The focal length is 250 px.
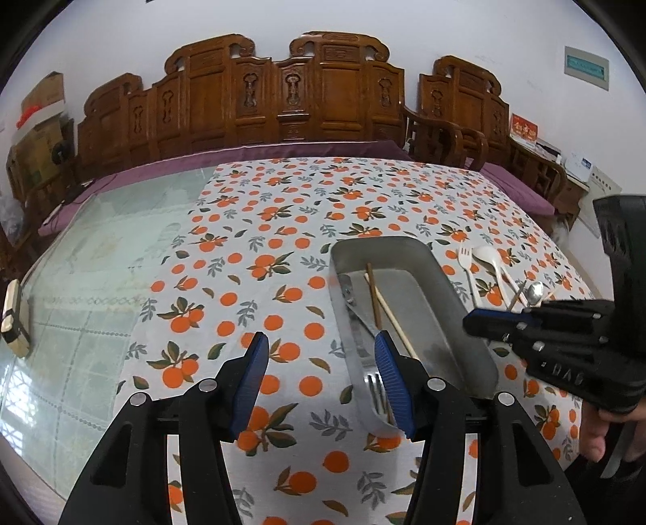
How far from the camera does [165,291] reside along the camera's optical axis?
0.290 meters

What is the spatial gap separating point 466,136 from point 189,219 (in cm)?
106.3

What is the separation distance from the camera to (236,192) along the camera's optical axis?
48.6 cm

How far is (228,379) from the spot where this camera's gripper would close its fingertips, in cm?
5.8

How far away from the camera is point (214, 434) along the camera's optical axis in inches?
2.30

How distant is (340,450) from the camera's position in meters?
0.174

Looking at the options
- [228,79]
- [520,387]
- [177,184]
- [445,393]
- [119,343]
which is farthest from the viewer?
[228,79]

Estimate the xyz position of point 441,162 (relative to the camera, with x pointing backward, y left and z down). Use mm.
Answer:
(-817, -463, -435)

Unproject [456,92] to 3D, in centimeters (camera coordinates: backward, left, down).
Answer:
(-101.6, -79.1, -108.0)

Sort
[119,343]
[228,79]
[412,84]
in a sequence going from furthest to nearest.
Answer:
1. [412,84]
2. [228,79]
3. [119,343]

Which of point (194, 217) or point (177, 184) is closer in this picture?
point (194, 217)

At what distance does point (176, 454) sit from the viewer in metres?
0.152

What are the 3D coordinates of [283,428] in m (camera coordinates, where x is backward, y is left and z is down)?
(-0.187, 0.035, 0.135)

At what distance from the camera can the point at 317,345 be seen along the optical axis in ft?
0.819

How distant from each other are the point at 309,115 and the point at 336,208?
0.956m

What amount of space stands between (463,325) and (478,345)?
61 millimetres

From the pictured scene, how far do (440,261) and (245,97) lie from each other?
1253 millimetres

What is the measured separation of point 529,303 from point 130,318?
57.9cm

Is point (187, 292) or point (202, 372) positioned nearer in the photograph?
point (202, 372)

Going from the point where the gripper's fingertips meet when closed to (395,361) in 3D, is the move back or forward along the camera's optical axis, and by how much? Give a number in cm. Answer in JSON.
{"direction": "back", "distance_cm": 3.3}

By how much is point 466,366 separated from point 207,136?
1.423 m

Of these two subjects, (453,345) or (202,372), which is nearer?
(202,372)

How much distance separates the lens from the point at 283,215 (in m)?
0.422

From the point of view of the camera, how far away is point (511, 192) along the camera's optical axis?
83.5 centimetres

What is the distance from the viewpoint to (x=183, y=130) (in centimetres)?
103.5

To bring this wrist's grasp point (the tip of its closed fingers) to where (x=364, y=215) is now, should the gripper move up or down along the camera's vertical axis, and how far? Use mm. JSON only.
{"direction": "up", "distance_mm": 139}

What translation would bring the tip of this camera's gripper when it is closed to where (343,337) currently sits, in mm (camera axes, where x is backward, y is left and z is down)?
(-110, -21, 27)
